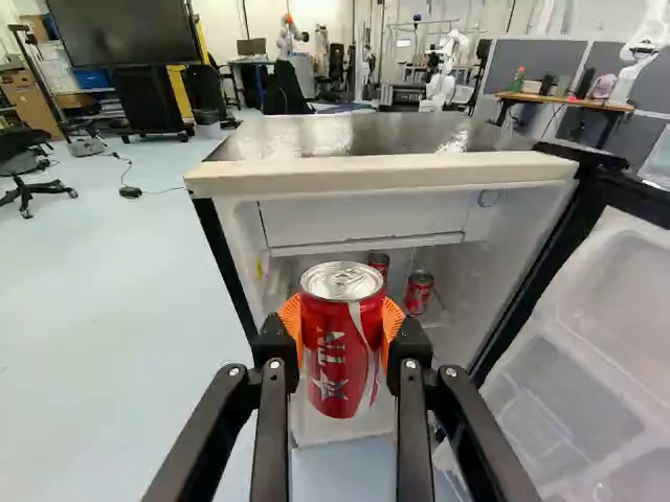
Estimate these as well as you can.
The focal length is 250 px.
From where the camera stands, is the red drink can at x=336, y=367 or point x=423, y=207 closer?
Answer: the red drink can at x=336, y=367
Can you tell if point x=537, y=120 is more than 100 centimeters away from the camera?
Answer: yes
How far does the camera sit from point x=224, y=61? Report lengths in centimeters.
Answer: About 538 centimeters.
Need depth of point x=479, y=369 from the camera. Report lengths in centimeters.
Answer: 52 centimeters or so.
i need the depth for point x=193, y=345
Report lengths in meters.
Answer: It's 0.97 meters away.
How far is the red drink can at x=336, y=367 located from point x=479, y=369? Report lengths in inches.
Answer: I'd say 19 inches.
